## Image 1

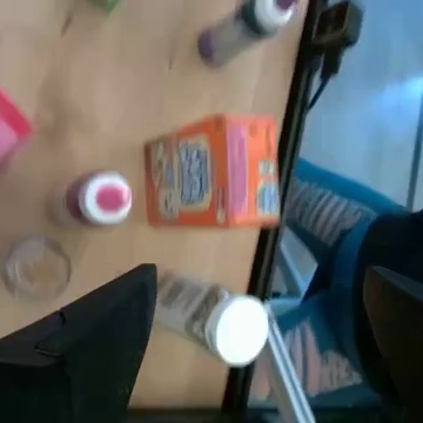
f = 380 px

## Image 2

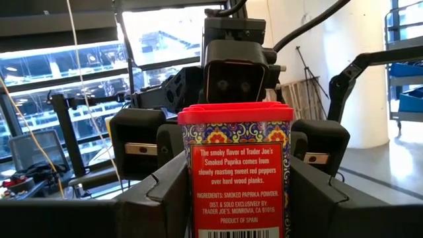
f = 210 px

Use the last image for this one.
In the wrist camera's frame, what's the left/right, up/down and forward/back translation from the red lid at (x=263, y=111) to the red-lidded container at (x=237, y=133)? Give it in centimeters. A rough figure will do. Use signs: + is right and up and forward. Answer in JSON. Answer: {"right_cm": -1, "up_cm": -1, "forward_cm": 0}
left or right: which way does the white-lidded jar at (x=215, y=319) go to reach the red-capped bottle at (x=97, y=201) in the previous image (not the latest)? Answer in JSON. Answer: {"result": "left"}
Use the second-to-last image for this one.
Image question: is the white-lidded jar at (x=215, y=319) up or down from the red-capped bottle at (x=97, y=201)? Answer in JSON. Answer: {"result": "down"}
